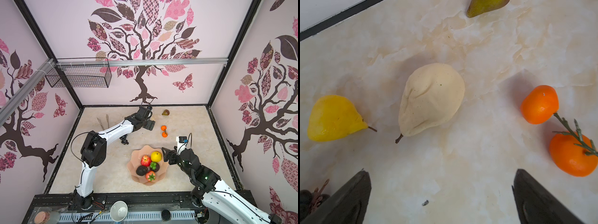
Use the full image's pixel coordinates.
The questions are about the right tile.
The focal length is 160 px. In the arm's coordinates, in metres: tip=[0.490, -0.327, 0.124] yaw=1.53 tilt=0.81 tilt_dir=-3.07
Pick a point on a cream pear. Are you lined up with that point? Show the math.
Cream pear: pixel (431, 99)
Where the gripper would land, going straight down: (448, 164)
Offset right in the picture: about -0.012 m
Offset up in the picture: about 0.061 m
Picture right, in the arm's axes = (cos(yaw), sin(yaw)) = (cos(1.53), sin(1.53)) = (0.041, 0.999)
Picture up, in the arm's axes = (-sin(yaw), cos(yaw)) = (-0.999, 0.041)
Move = offset right * picture right + offset up * picture up = -0.012 * (0.041, 0.999) + 0.061 * (-0.999, 0.041) = (-0.061, -0.009) m
Goal = tip + move = (0.490, -0.327) + (-0.061, -0.009) = (0.429, -0.336) m
Length of the move = sqrt((-0.061)^2 + (-0.009)^2) = 0.062 m
Lined up (within 0.02 m)? 0.062 >= 0.02, so no
